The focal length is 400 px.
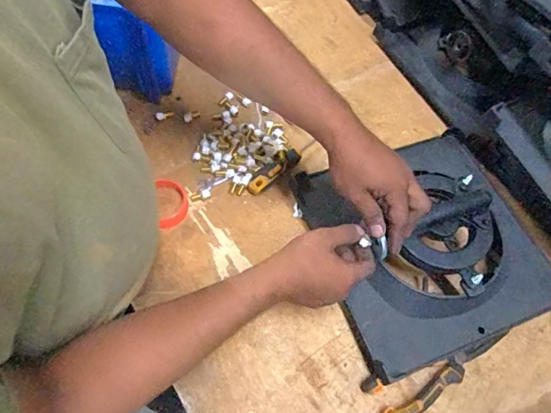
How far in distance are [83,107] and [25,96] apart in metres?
0.06

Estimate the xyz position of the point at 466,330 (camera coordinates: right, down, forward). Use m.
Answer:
(0.242, 0.157, 0.504)

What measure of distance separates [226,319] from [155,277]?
172 millimetres

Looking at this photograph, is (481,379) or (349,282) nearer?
(349,282)

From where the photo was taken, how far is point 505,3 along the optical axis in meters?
0.59

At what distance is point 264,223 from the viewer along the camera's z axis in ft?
1.89

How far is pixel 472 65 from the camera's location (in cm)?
65.0

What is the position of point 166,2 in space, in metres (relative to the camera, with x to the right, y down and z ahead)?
(-0.096, -0.179, 0.349)

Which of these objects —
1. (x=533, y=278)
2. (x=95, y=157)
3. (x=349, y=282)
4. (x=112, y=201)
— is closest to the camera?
(x=95, y=157)

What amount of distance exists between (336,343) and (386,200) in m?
0.21

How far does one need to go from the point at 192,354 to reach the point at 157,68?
42.1 cm

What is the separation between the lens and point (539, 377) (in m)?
0.51

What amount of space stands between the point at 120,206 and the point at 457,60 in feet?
1.97

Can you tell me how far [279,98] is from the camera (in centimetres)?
40.2

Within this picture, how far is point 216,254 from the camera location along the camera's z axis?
0.55 m

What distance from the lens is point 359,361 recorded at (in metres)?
0.50

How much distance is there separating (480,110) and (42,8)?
2.009 feet

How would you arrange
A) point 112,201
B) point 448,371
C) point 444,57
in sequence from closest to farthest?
point 112,201, point 448,371, point 444,57

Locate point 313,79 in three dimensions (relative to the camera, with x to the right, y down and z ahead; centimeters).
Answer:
(3.8, -12.8, 40.0)

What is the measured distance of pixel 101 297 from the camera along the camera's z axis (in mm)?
364

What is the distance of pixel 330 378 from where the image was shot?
490mm

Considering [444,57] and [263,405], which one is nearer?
[263,405]
